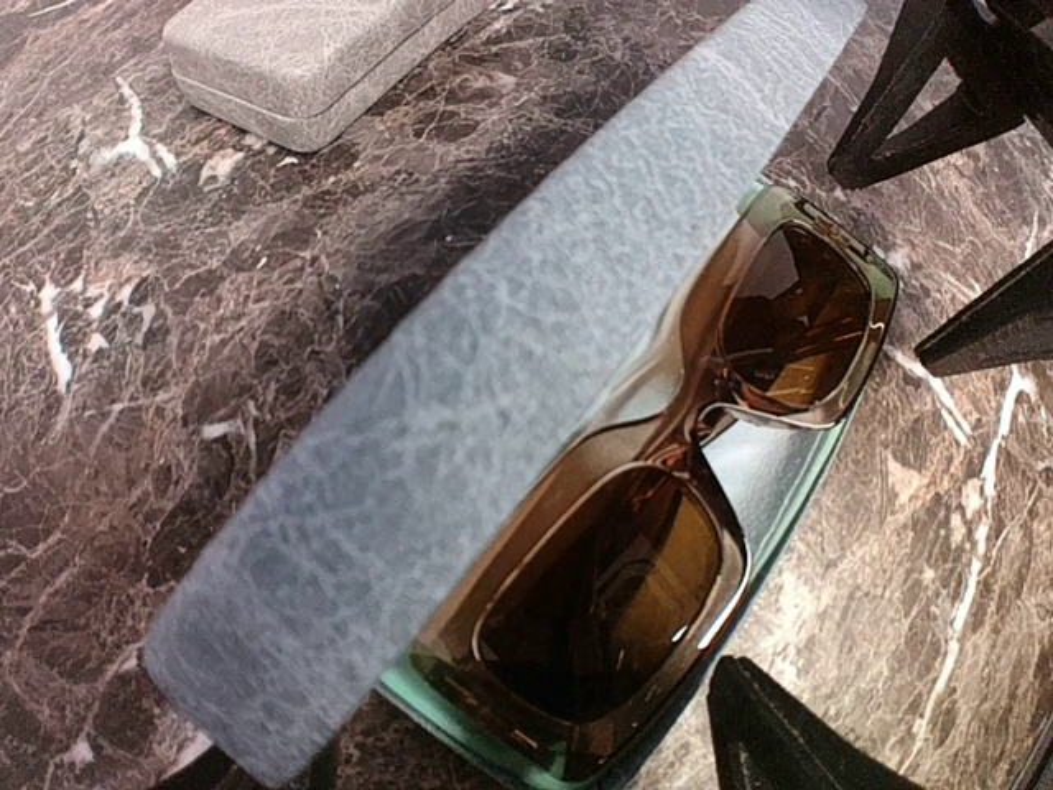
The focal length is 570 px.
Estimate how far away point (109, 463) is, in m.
0.117
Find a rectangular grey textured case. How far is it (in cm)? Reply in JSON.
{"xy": [305, 599], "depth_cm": 3.8}
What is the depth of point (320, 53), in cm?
12.0
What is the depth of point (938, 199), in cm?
17.7
